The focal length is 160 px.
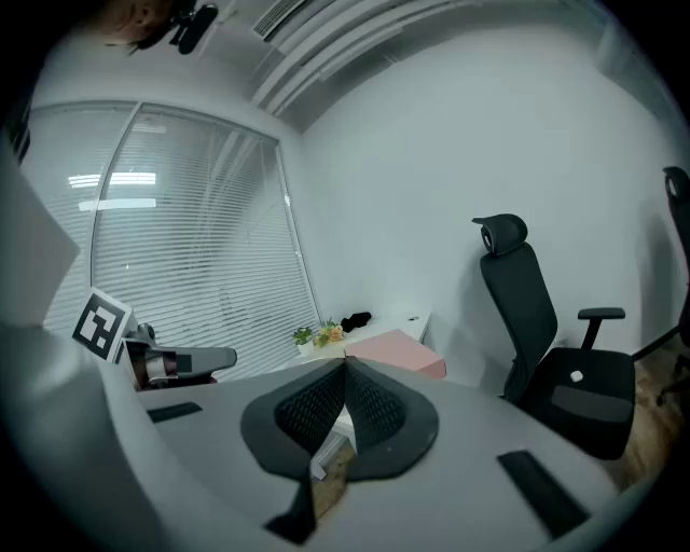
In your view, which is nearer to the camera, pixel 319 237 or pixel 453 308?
pixel 453 308

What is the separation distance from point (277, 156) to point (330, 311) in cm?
130.7

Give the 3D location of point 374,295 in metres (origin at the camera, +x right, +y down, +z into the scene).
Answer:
(0.191, 0.129, 1.110)

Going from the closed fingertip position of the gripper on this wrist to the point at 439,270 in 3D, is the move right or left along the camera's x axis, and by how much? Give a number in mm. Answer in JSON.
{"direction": "right", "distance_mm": 532}

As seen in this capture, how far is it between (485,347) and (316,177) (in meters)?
1.757

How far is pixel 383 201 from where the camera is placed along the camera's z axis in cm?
99.2

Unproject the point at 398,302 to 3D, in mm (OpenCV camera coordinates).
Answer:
(331, 162, 1018)

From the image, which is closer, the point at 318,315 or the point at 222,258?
the point at 222,258

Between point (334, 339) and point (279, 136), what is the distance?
1713mm

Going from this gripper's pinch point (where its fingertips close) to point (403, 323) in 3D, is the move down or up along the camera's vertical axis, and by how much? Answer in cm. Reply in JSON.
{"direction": "down", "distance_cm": 20.6}

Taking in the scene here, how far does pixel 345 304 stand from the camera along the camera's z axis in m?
1.255

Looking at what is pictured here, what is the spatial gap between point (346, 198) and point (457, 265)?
0.876 metres

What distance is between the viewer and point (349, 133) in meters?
1.060

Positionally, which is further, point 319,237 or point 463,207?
point 319,237

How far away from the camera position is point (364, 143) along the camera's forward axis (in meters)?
1.005

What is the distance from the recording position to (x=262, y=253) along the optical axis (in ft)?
2.852

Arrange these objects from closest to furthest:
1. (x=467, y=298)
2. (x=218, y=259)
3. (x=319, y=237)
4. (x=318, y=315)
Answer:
(x=218, y=259) < (x=467, y=298) < (x=318, y=315) < (x=319, y=237)

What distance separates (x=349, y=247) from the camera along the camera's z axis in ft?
3.852

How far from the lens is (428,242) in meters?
0.872

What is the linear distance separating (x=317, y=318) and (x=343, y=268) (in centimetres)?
42.1

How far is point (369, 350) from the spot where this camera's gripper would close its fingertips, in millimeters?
462

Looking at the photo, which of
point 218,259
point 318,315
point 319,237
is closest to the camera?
point 218,259

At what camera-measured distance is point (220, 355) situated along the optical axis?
145 mm

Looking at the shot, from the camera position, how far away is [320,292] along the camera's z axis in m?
1.087

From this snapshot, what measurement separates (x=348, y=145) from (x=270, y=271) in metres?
1.124

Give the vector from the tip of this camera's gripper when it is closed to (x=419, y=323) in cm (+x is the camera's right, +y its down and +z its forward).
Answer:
(37.8, 18.5, 66.7)

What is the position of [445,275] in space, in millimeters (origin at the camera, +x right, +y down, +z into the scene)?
(556, -10, 837)
